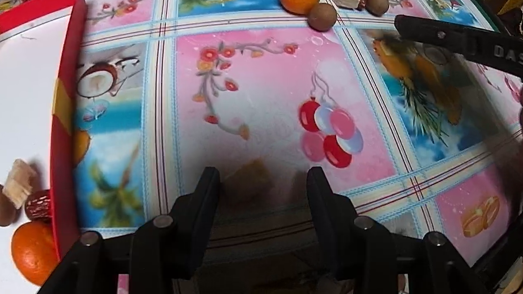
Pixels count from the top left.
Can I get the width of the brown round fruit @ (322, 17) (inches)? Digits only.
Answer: 0.8
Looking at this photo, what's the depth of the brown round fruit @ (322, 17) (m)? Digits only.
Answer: 0.174
